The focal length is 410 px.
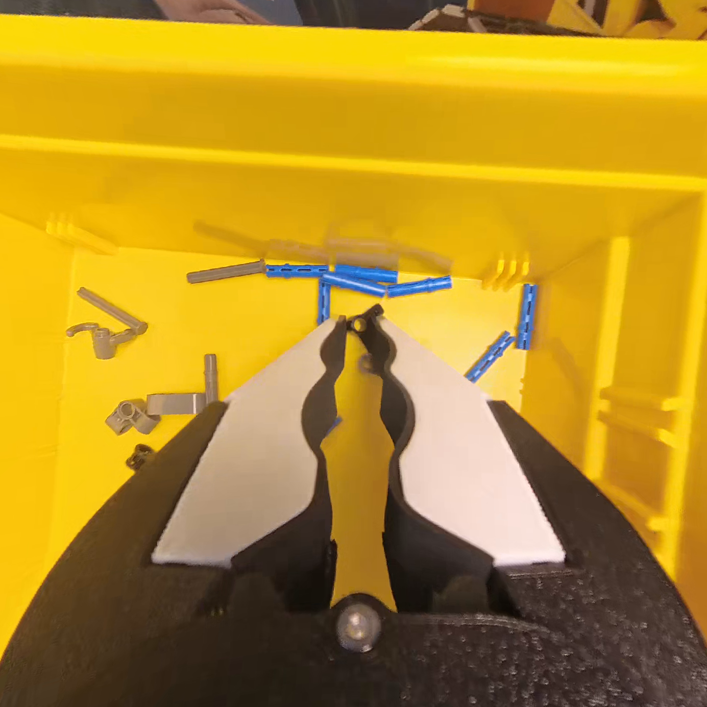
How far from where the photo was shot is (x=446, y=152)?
0.076 metres

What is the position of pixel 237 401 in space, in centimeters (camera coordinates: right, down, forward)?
(-2.7, 1.1, 9.5)

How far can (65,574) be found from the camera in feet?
0.201

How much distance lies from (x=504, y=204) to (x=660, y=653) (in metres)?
0.082

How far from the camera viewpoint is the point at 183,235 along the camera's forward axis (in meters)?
0.144

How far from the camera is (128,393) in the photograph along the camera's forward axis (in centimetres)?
16.8

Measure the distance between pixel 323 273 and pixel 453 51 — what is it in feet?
0.328

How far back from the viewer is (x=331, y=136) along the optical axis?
7.5 centimetres

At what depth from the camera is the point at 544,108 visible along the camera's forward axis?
61mm

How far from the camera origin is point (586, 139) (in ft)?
0.218

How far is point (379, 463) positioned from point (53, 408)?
0.133 m

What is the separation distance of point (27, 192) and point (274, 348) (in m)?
0.086

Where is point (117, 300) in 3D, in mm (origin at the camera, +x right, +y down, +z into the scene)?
(-95, -21, 169)

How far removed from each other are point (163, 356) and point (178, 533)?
0.114 m

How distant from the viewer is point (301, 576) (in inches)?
2.93

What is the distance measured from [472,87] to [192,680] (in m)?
0.083

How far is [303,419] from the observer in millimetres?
90

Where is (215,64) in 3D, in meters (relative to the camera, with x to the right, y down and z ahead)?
(-0.020, -0.042, 0.061)
